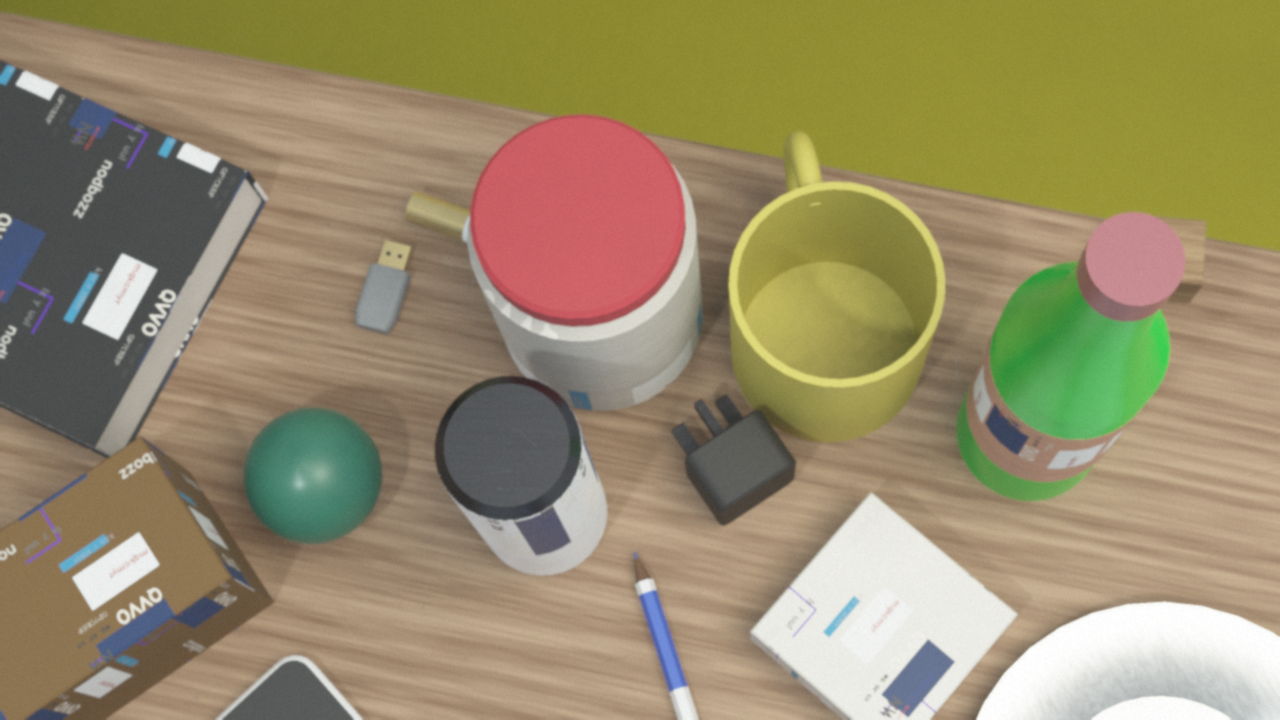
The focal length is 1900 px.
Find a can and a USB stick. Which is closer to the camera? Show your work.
Can: at (522, 474), depth ≈ 67.1 cm
USB stick: at (384, 289), depth ≈ 82.4 cm
Compare the depths: 67.1 < 82.4
Closer to the camera: can
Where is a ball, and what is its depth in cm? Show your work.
Location: (312, 475)
Edge pixels: (243, 476), (381, 476)
Span in the image = 381 - 243 = 138 px
Real span ≈ 5.5 cm
Distance = focal length * real span / span in the image = 1900 * 5.5 / 138 = 75.7 cm
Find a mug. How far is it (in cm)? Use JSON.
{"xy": [832, 304], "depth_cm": 81.7}
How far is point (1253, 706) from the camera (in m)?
0.759
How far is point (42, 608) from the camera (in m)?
0.732
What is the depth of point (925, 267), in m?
0.747
